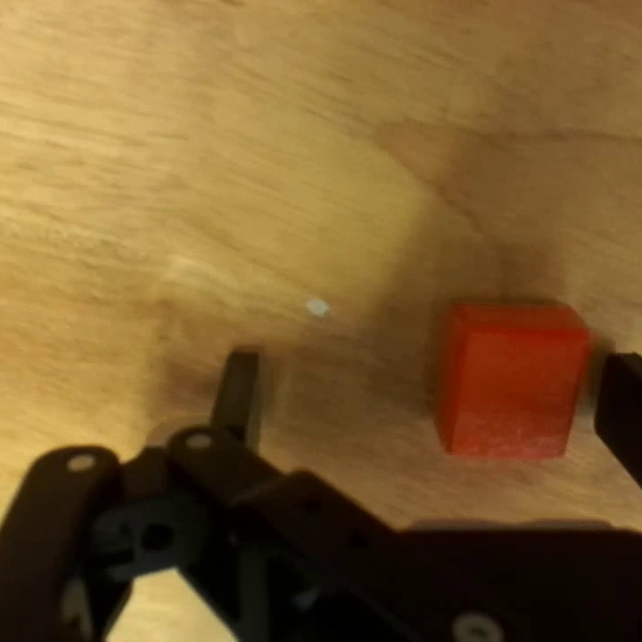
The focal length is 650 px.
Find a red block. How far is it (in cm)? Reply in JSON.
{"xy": [514, 386], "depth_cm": 14.2}
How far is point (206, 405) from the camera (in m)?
0.164
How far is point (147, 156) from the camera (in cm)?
14.0
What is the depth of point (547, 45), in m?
0.132
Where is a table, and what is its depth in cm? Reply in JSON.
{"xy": [41, 135], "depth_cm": 13.9}
